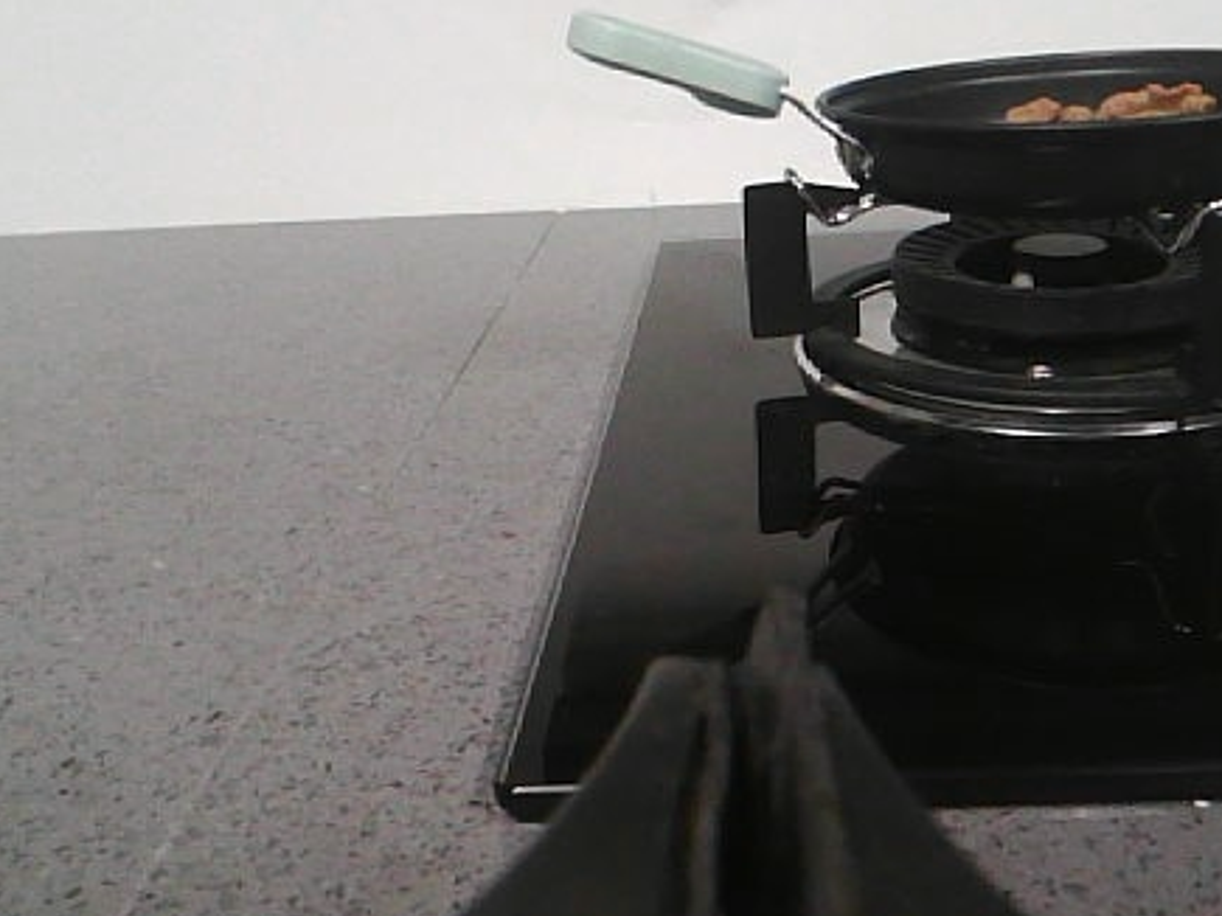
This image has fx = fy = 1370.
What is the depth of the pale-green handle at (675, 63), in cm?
39.1
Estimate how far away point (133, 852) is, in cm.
24.8
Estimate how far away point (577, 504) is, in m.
0.363
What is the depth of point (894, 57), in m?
0.694
